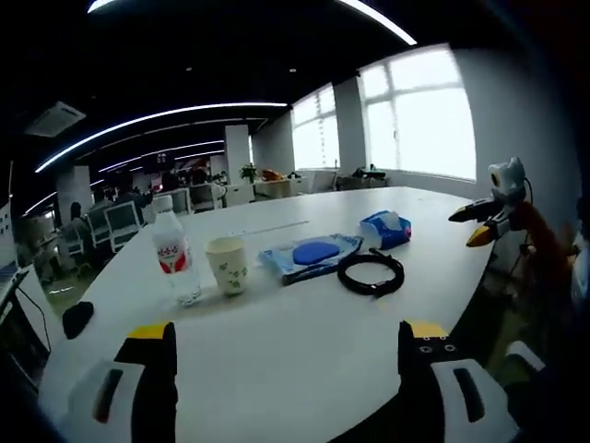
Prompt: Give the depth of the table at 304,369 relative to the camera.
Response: Around 170 millimetres

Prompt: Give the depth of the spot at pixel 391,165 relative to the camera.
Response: Around 2531 millimetres

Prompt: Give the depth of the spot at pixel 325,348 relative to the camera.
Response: Around 197 millimetres

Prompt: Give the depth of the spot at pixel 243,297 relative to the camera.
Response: Around 303 millimetres

